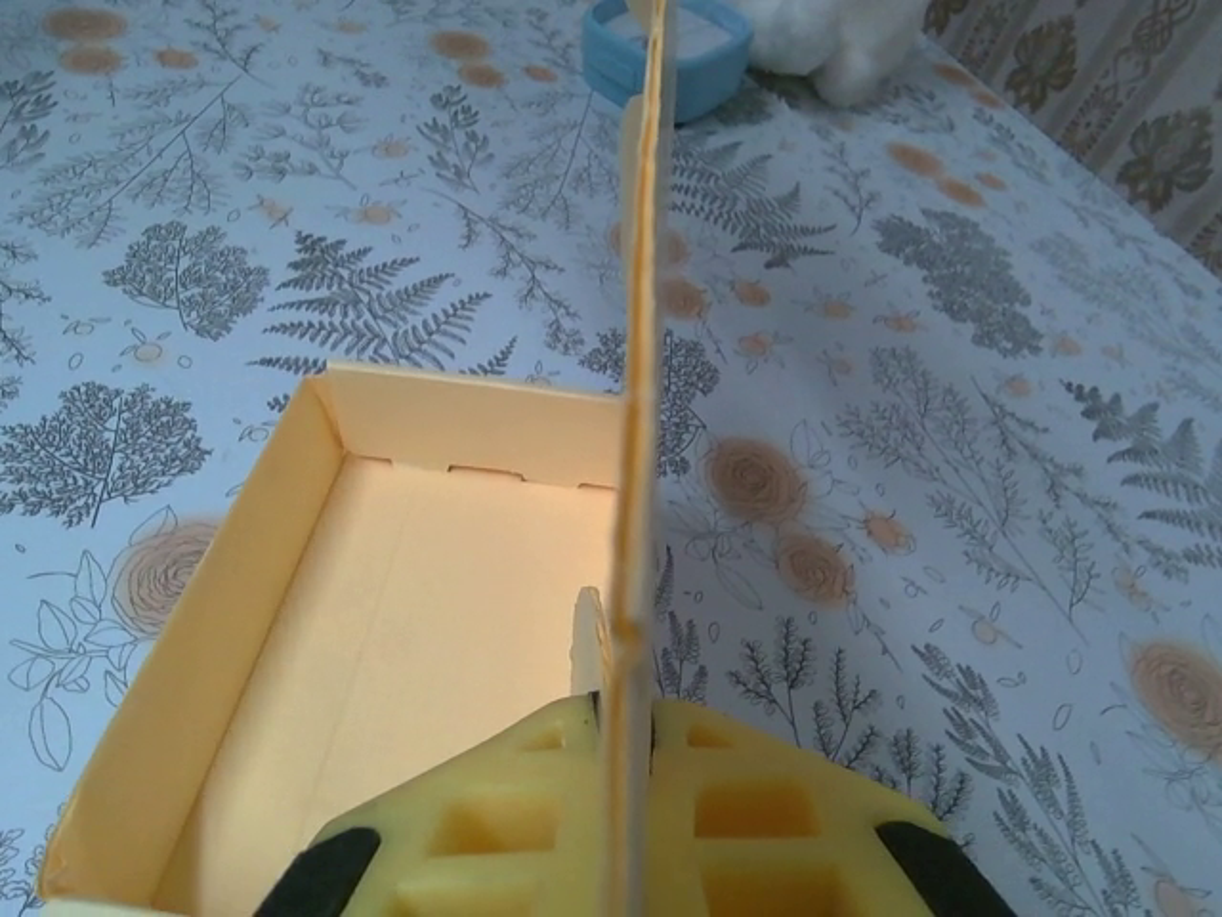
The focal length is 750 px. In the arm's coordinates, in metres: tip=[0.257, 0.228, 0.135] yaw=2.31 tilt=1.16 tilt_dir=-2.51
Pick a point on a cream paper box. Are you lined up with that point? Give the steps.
Cream paper box: pixel (422, 543)
Spot straight below the gripper: (515, 915)
Offset right in the image ≈ -0.036 m
Offset up in the image ≈ 0.100 m
Image right, in the arm's axes = (cos(yaw), sin(yaw)) = (cos(2.31), sin(2.31)) = (-0.674, 0.739)
Image up, in the arm's axes = (-sin(yaw), cos(yaw)) = (-0.739, -0.674)
Move = offset right * image right + offset up * image up = -0.036 * (-0.674, 0.739) + 0.100 * (-0.739, -0.674) = (-0.050, -0.094) m
Target = tip + move = (0.257, 0.228) + (-0.050, -0.094) = (0.207, 0.134) m
Distance to move = sqrt((-0.050)^2 + (-0.094)^2) = 0.106 m
Lined up (within 0.02 m)? 0.106 >= 0.02, so no
